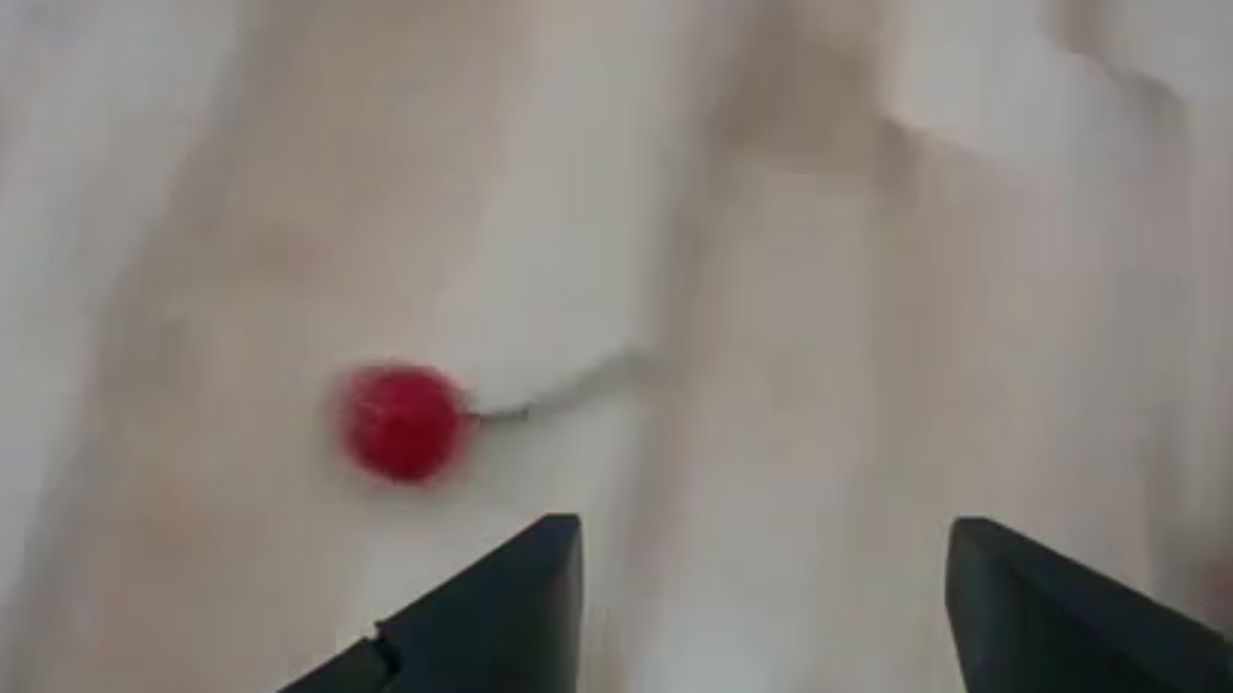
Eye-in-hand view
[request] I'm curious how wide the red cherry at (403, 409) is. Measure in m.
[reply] 0.025 m
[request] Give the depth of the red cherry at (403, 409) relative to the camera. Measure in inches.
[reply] 7.0 in
